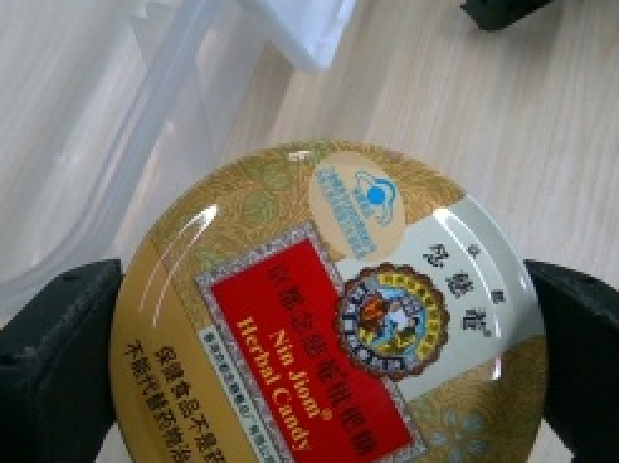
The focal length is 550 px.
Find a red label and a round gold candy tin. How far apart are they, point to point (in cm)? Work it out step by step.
Red label: at (328, 403), depth: about 8.1 cm
Round gold candy tin: at (328, 363), depth: about 8.2 cm
Gap in the image plane: about 0.6 cm
Depth gap = 8.2 - 8.1 = 0.1 cm
Distance = sqrt(gap in the image plane^2 + depth gap^2) = sqrt(0.6^2 + 0.1^2) = 0.6 cm
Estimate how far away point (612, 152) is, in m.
0.255
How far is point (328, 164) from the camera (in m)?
0.085
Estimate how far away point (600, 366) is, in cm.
7.9
